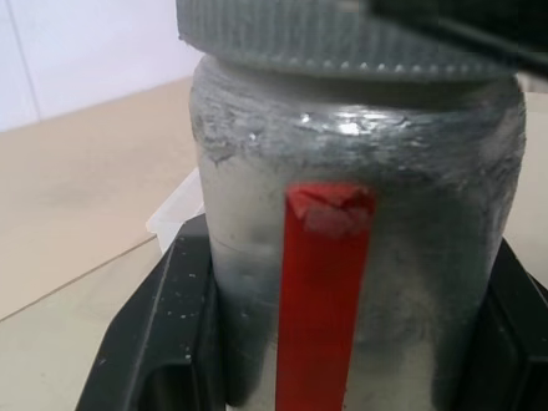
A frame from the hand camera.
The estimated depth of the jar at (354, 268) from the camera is 0.06 metres.
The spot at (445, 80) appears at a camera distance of 0.05 metres.
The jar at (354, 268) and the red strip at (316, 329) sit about 0.01 metres from each other.
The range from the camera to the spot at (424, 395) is 0.07 metres.
